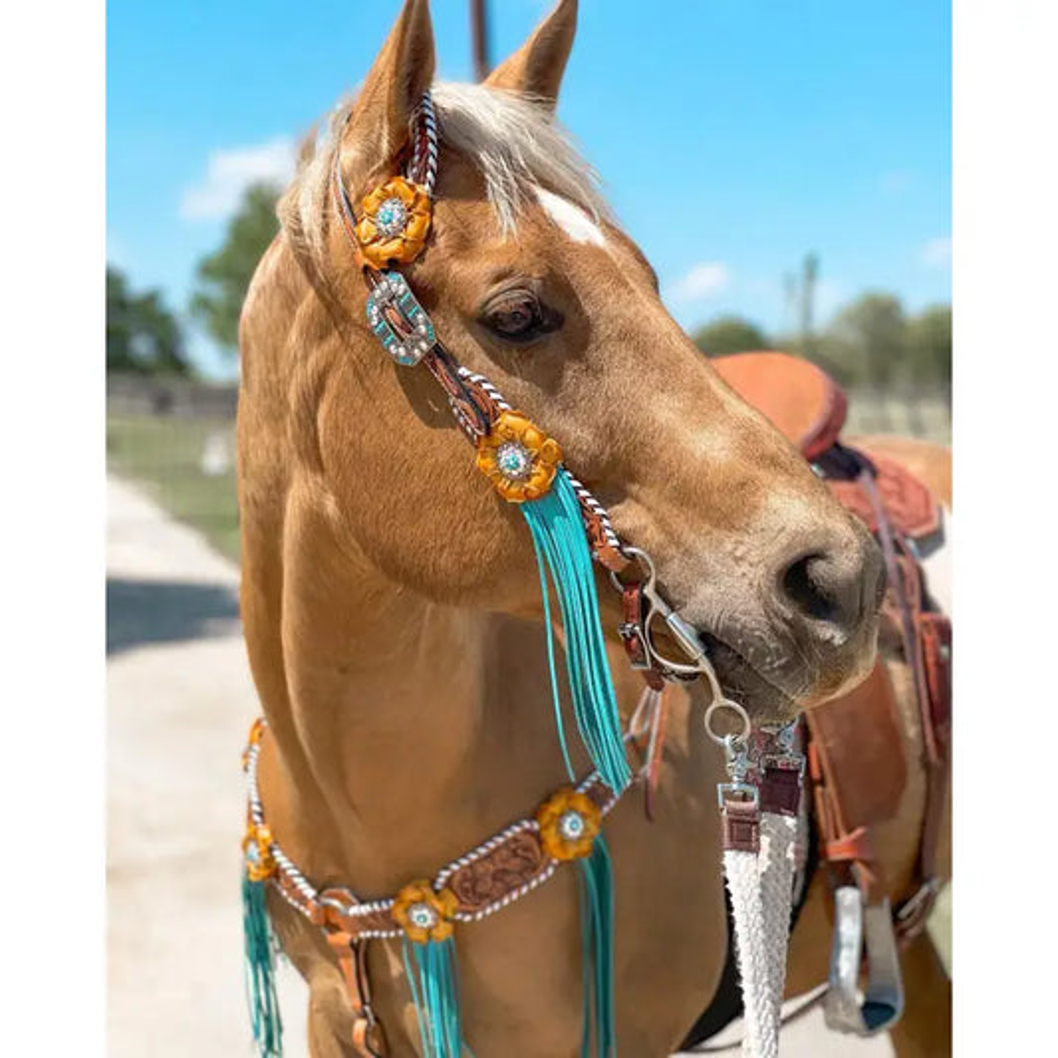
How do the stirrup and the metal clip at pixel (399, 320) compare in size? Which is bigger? Looks like the stirrup.
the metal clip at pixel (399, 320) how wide 4 cm wide.
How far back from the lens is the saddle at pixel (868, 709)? Close to 190 cm.
